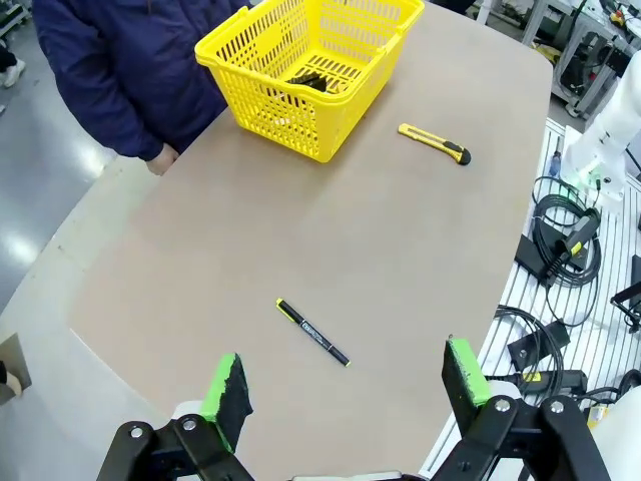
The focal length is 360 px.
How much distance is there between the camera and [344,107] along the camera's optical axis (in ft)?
1.55

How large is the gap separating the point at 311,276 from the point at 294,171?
18.6 cm

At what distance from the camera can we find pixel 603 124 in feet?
2.16

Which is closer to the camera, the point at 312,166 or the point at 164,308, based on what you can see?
the point at 164,308

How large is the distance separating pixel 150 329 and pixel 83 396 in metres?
1.15

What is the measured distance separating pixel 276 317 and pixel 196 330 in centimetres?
11.9

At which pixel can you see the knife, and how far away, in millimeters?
[433, 143], 627 millimeters

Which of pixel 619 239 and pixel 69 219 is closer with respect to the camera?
pixel 619 239

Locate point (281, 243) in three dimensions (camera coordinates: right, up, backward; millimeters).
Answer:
(-57, 3, -550)

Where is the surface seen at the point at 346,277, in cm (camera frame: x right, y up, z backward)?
(3.9, -4.7, -52.9)

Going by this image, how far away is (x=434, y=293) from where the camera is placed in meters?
0.52

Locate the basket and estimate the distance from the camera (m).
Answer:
[281, 120], 0.537 m

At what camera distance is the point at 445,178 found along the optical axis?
0.60 m

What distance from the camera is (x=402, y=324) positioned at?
1.646ft

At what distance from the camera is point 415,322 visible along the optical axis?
1.650 ft

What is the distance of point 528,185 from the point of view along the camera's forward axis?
23.93 inches

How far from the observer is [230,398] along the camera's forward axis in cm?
11.8

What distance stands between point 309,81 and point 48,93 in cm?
257.8

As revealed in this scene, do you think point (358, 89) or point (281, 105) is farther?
point (281, 105)
